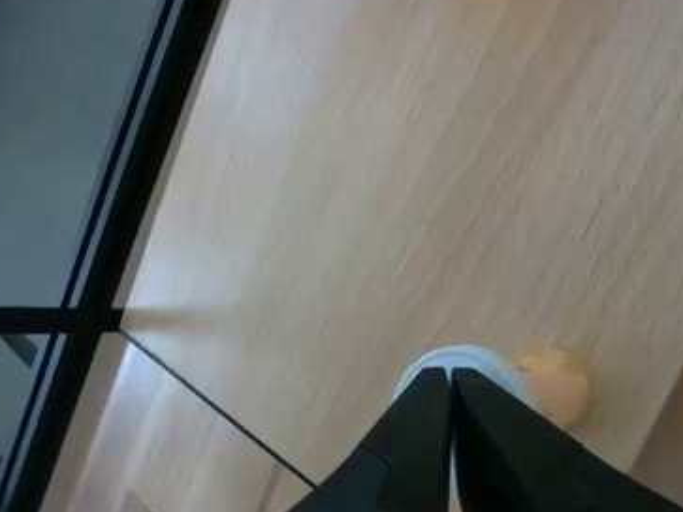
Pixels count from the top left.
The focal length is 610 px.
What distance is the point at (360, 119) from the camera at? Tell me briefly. The depth at the point at (360, 119) is 19.9 centimeters.
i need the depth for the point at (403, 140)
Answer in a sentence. From the viewpoint of this photo, the point at (403, 140) is 18.9 centimeters away.
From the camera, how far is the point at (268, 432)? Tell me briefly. The point at (268, 432) is at a depth of 21.0 centimeters.
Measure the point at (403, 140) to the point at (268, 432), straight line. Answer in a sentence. Going straight from the point at (403, 140) to the point at (268, 432) covers 10.8 centimeters.
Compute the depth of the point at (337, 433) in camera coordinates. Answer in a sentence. In camera coordinates, the point at (337, 433) has a depth of 19.3 centimeters.
